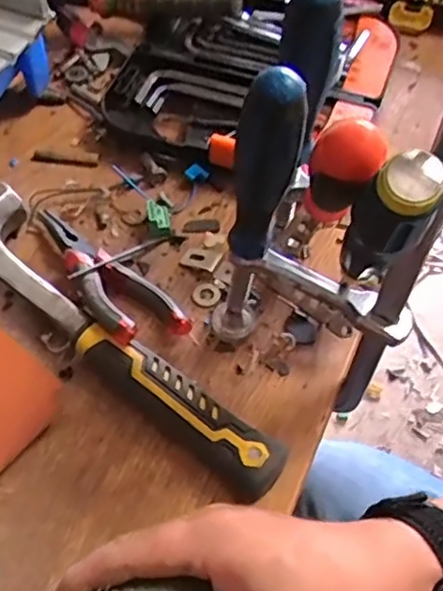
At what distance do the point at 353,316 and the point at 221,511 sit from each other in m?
0.158

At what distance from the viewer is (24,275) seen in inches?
17.52

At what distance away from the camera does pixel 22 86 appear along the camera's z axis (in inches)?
22.72

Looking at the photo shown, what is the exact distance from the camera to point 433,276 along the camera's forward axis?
1269mm

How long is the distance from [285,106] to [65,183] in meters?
0.271

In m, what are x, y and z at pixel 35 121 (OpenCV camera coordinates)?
(-0.160, -0.147, 0.562)

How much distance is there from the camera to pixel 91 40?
59.6cm

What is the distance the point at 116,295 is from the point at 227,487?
0.157 m

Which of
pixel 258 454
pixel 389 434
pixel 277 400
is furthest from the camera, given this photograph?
pixel 389 434

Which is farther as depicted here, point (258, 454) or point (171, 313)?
point (171, 313)

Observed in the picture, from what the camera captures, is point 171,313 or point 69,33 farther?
point 69,33

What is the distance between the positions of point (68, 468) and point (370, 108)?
1.217 ft

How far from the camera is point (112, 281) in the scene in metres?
0.451

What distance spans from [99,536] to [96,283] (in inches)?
6.41

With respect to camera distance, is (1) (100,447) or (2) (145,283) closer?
(1) (100,447)

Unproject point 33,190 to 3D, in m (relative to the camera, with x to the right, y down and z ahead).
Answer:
(-0.151, -0.082, 0.519)

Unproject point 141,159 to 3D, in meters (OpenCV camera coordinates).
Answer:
(-0.064, -0.107, 0.521)

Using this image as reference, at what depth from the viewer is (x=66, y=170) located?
1.734 ft

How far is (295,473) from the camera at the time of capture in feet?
1.250

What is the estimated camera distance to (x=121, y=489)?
0.378 m

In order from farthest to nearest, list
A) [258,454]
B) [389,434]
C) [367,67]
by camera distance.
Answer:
1. [389,434]
2. [367,67]
3. [258,454]

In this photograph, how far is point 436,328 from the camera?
1.200 m

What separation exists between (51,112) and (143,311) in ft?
0.740
